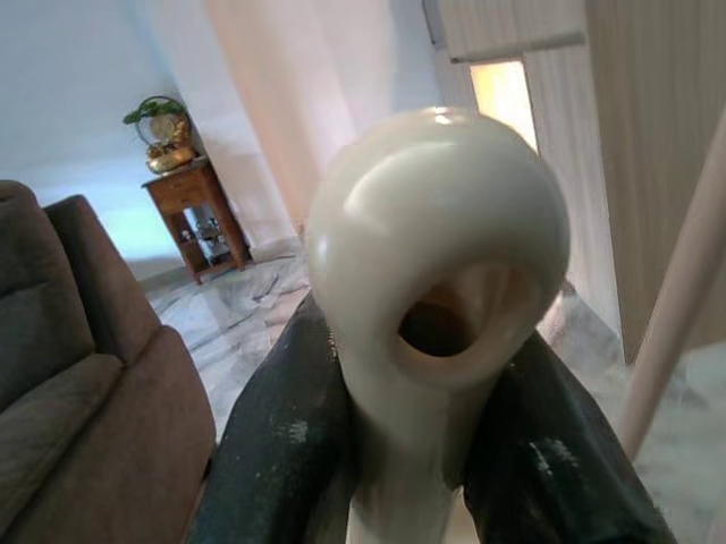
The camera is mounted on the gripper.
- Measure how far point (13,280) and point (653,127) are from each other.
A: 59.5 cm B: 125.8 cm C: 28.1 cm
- B
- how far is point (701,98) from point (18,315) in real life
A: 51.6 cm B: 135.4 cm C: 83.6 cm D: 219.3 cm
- B
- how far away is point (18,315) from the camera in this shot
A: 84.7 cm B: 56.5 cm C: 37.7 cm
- A
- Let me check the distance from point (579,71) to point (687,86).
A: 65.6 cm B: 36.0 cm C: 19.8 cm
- C
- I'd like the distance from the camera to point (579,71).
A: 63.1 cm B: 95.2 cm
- B
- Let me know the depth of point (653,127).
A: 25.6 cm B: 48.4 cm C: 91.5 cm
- C
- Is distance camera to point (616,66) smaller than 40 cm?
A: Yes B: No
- B
